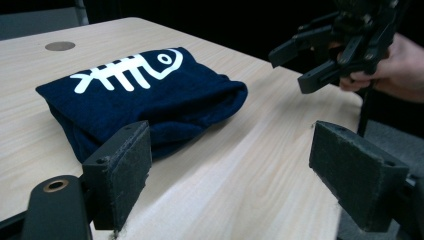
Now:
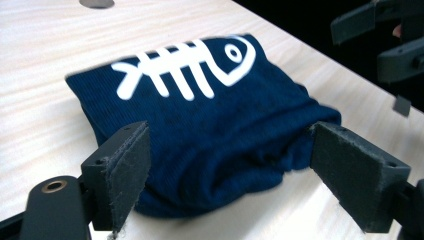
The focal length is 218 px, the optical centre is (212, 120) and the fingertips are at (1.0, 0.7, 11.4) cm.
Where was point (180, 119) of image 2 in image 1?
[124, 103]
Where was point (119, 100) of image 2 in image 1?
[76, 94]
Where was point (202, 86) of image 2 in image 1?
[140, 82]
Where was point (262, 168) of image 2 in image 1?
[184, 124]
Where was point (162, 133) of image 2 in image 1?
[109, 111]
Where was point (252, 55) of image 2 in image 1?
[180, 59]
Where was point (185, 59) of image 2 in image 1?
[126, 66]
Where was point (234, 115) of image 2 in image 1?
[164, 96]
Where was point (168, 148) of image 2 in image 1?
[113, 118]
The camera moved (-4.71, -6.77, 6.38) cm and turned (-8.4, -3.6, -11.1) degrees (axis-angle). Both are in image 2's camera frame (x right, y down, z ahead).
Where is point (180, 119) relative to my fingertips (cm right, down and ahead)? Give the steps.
In image 1: (124, 103)
Lens distortion: small
Corrected for the turn = (124, 103) rotated by (8.4, 3.6, 11.1) degrees = (145, 56)
Disparity in y = 56 - 119 = -63 px
Pixels from centre = 56 - 120 = -64 px
Depth = (focal length · move down - pixels from centre · move ahead) / disparity = (218 · (-6.77) - (-64) · 6.38) / (-63) = (-1475.86 - (-408.32)) / (-63) = -1067.54 / (-63) = 16.9 cm
Right of the camera = (x - centre x) · depth / focal length = (180 - 212) · 16.9 / 218 = -2.5 cm
Down from the camera = (y - centre y) · depth / focal length = (119 - 120) · 16.9 / 218 = -0.1 cm
Offset = (right, down, depth) - fingertips = (-2.5, -0.1, 16.9) - (1.0, 0.7, 11.4) = (-3.5, -0.8, 5.5) cm
Between the fingers? no
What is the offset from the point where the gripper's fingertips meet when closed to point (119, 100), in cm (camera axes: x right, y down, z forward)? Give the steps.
In image 1: (76, 94)
Lens distortion: small
Corrected for the turn = (76, 94) rotated by (8.4, 3.6, 11.1) degrees = (100, 38)
Disparity in y = 38 - 100 = -62 px
Pixels from centre = 38 - 120 = -82 px
Depth = (focal length · move down - pixels from centre · move ahead) / disparity = (218 · (-6.77) - (-82) · 6.38) / (-62) = (-1475.86 - (-523.16)) / (-62) = -952.7 / (-62) = 15.4 cm
Right of the camera = (x - centre x) · depth / focal length = (119 - 212) · 15.4 / 218 = -6.6 cm
Down from the camera = (y - centre y) · depth / focal length = (100 - 120) · 15.4 / 218 = -1.4 cm
Offset = (right, down, depth) - fingertips = (-6.6, -1.4, 15.4) - (1.0, 0.7, 11.4) = (-7.6, -2.1, 4.0) cm
Between the fingers? no
